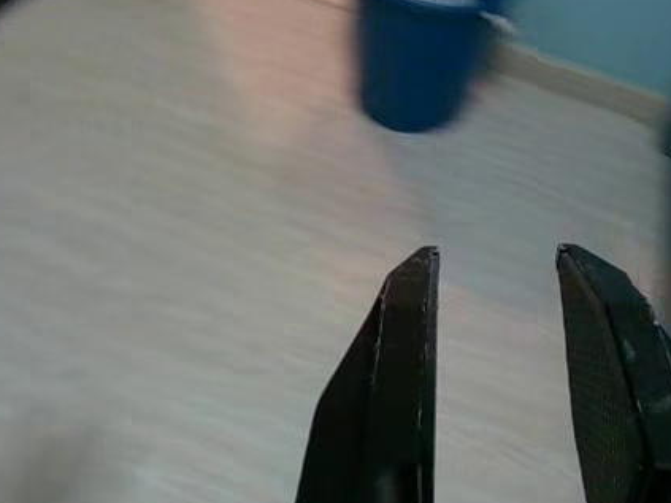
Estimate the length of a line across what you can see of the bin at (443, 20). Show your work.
Physical size ≈ 23.2 cm
Edge pixels: (354, 20), (505, 20)
Size in pixels = 505 - 354 = 151 px
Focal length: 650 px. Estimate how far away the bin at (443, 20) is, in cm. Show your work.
Distance = focal length × physical size / size in pixels = 650 × 23.2 / 151 = 99.9 cm
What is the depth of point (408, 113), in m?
1.101
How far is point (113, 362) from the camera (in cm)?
81.5
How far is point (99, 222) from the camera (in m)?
0.919
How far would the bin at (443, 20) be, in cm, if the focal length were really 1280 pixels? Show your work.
Distance = focal length × physical size / size in pixels = 1280 × 23.2 / 151 = 196.7 cm
